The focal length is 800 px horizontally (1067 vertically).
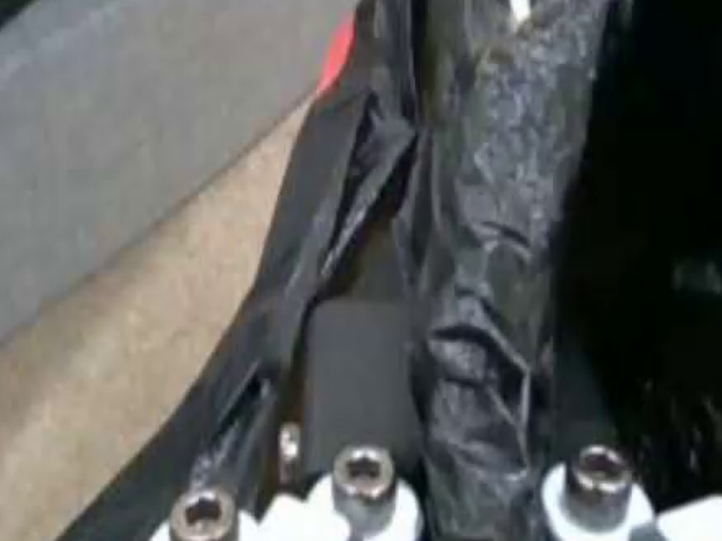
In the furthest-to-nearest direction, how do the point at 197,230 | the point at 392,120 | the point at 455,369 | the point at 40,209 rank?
1. the point at 197,230
2. the point at 40,209
3. the point at 392,120
4. the point at 455,369

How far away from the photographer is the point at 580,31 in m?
0.118

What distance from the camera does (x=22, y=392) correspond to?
564 mm

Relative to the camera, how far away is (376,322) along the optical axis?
0.381 ft

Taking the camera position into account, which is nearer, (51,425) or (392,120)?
(392,120)

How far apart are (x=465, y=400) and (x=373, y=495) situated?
0.048 ft

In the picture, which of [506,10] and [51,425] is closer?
[506,10]

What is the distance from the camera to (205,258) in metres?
0.654

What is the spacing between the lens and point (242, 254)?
65.9cm

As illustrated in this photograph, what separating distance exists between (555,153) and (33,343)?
1.796ft

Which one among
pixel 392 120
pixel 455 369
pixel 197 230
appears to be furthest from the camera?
pixel 197 230

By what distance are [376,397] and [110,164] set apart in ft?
1.691

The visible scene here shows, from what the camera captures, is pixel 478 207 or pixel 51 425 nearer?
pixel 478 207

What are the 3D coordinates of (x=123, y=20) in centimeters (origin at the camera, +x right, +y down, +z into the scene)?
(-15.9, -12.6, 53.7)

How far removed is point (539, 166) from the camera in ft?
0.360

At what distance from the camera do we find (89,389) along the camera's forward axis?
1.883 feet

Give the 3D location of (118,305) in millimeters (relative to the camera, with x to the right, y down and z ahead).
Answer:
(-186, 20, 616)

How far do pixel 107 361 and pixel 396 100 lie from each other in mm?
486

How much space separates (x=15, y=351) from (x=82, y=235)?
0.261ft

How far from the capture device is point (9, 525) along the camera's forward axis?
1.682ft

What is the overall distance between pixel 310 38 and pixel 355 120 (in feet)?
1.952

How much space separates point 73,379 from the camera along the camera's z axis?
57.7 centimetres

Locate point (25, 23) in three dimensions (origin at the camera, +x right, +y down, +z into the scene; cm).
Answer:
(-20.6, -11.4, 49.2)
